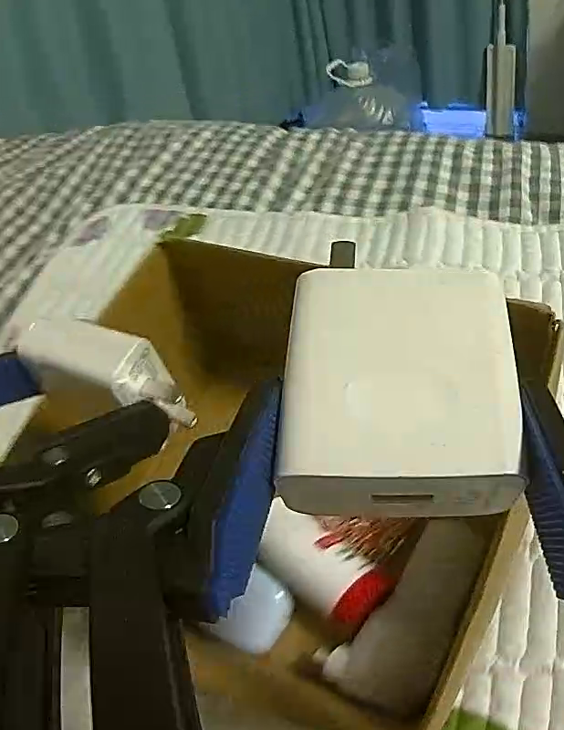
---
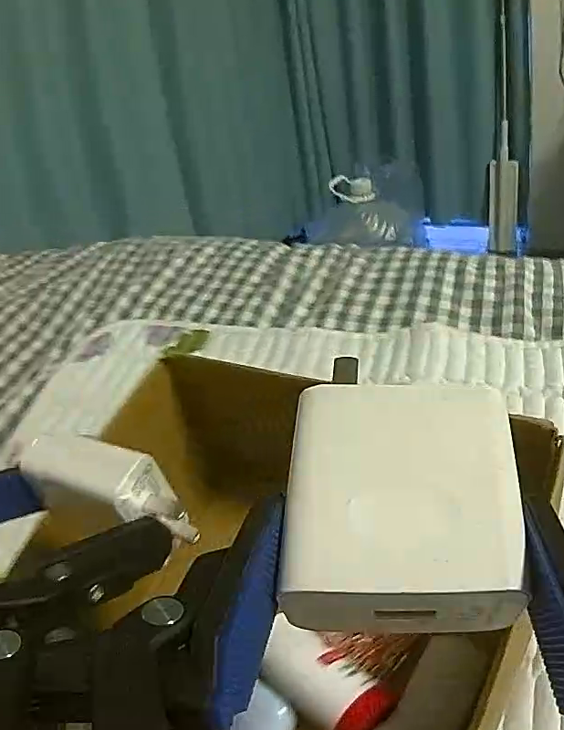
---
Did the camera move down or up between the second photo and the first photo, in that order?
down

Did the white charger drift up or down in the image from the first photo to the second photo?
down

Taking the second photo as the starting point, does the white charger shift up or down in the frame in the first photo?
up

